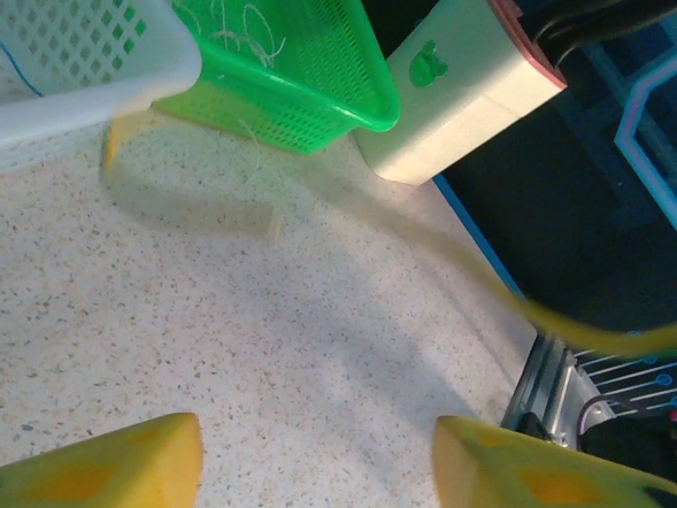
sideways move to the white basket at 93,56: 142 mm left
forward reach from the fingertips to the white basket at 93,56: 241 mm
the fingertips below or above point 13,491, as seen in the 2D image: Above
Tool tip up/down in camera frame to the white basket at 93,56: Up
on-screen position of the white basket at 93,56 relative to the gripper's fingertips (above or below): Above
